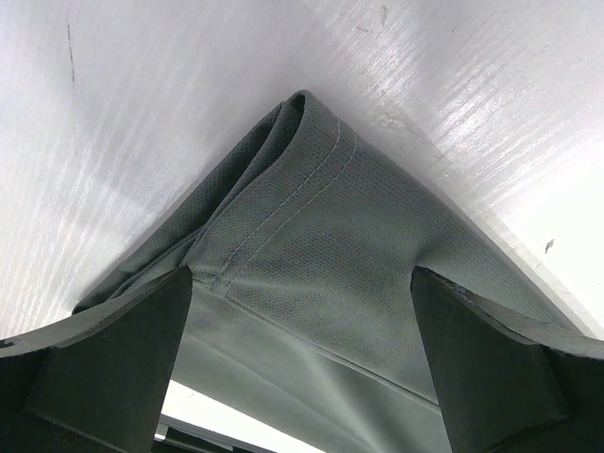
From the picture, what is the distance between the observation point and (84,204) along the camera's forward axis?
146 mm

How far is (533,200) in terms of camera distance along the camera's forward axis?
5.23 inches

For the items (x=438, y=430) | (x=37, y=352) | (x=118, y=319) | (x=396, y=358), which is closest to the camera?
(x=37, y=352)

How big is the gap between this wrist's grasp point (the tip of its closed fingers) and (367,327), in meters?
0.043

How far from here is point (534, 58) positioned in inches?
4.03

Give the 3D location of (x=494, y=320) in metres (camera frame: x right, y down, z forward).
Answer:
(0.046, 0.021, 0.090)

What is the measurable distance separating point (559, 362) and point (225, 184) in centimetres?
10.6

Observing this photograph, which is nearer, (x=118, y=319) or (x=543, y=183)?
(x=118, y=319)

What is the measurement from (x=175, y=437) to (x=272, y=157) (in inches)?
11.36

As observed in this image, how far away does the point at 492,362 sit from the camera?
86 mm

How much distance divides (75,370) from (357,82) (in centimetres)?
10.2

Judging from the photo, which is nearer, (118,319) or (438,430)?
(118,319)

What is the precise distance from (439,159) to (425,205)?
16 mm

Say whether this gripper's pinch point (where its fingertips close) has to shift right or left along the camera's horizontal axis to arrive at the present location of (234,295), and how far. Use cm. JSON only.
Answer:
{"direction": "left", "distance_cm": 2.7}

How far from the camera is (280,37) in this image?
0.336ft

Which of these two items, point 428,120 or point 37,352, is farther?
point 428,120

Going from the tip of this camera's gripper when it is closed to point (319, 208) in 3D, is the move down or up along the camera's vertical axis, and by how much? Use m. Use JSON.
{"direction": "up", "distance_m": 0.025}

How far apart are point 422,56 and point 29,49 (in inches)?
4.50

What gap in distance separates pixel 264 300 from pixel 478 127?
0.102m

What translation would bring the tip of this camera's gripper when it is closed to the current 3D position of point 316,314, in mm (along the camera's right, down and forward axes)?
(7, 18, 10)

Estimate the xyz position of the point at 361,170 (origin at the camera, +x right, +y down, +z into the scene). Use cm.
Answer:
(1.8, -2.0, 11.7)

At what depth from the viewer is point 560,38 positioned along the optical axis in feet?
0.324

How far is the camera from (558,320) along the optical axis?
0.166 meters

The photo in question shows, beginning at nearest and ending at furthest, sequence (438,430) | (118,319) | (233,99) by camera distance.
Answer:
(118,319)
(233,99)
(438,430)

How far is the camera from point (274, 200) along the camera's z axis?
0.124 m

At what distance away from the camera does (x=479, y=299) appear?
10.5 cm

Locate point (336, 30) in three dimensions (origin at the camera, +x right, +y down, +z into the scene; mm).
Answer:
(9, -55, 101)
